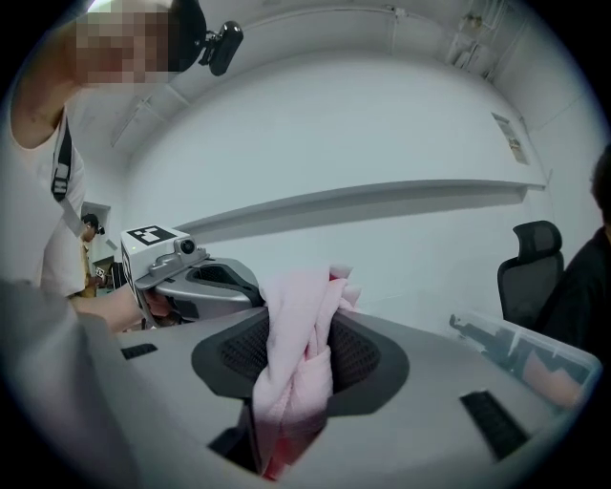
What's the z-distance of the point at (394, 258) from the camera? Answer in a sentence.
From the lens, the point at (394, 258) is about 76.9 cm away.
What's the as-the-crow-flies distance from the point at (394, 258) to the point at (237, 196)? Answer in a sentence.
The 3D distance between the point at (394, 258) and the point at (237, 196) comes to 101.9 cm.
What is the distance between the camera and the point at (237, 196)? Answer in a sentence.
The image puts the point at (237, 196) at a depth of 81.8 cm.
Give the depth of the point at (317, 158) relative to the camera. Answer in a sentence.
From the viewpoint of this photo, the point at (317, 158) is 72.9 cm away.
